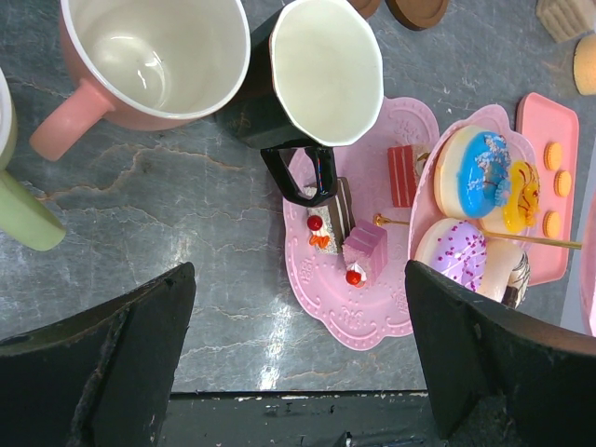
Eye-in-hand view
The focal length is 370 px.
**In a camera frame with z pointing forward, is the z-offset from the pale green mug at (23, 219) to the dark mug at (321, 70) negative or positive? Answer in JSON.**
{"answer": "positive"}

**Suppose I flip the picture like a mirror. Where does the dark mug at (321, 70) land relative to the pale green mug at (23, 219): right or left? Answer in JSON.**
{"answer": "left"}

**If a level laser beam moves upward across the image from its bottom, which of the pale green mug at (23, 219) or the dark mug at (321, 70) does it cross first? Answer in JSON.**
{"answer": "the pale green mug"}

**If the dark mug at (321, 70) is to end up where the pink mug at (141, 56) is now, must it go right or left in the camera view? Answer in JSON.**
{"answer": "left"}

**Is there more horizontal room between the pink mug at (141, 56) and the left edge of the photo than between it and the right edge? Answer in JSON.**
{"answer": "no"}

**Is it correct to say that the pale green mug at (23, 219) sits farther from the camera than the pink mug at (141, 56)? Answer in JSON.**
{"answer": "no"}

